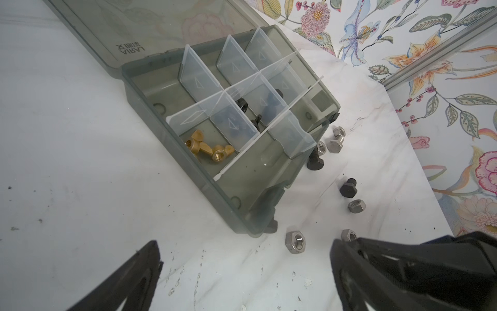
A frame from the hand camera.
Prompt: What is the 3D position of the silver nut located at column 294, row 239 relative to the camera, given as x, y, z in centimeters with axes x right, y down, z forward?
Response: 6.1, 10.6, 22.4

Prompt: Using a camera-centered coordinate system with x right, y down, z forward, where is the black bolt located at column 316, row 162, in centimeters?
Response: 11.7, 1.8, 29.1

